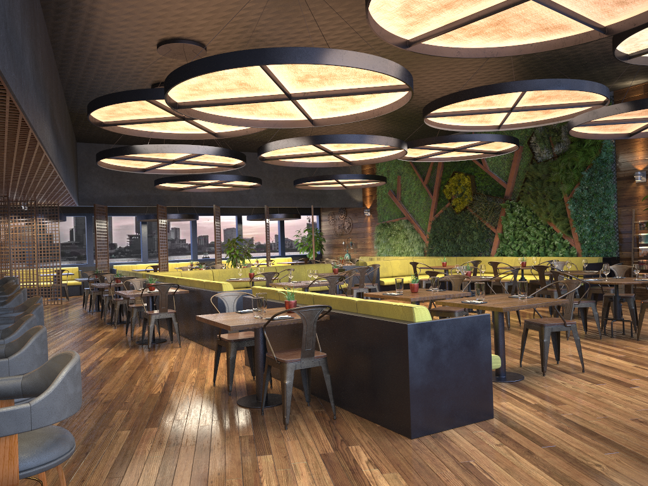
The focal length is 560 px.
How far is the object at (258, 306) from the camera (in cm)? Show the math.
Edges: (257, 294), (258, 319)
Real size ≈ 21.0 cm
Size in pixels = √((258 - 257)² + (319 - 294)²) = 25 px
Depth = focal length × real size / size in pixels = 560 × 21.0 / 25 = 470.4 cm
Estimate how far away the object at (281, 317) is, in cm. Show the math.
Edges: (271, 319), (294, 317)
Real size ≈ 18.7 cm
Size in pixels = √((294 - 271)² + (319 - 317)²) = 23 px
Depth = focal length × real size / size in pixels = 560 × 18.7 / 23 = 455.3 cm
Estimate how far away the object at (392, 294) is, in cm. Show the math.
Edges: (382, 294), (402, 294)
Real size ≈ 23.6 cm
Size in pixels = 402 - 382 = 20 px
Depth = focal length × real size / size in pixels = 560 × 23.6 / 20 = 660.8 cm
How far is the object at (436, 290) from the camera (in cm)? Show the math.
Edges: (426, 290), (446, 290)
Real size ≈ 23.7 cm
Size in pixels = 446 - 426 = 20 px
Depth = focal length × real size / size in pixels = 560 × 23.7 / 20 = 663.6 cm
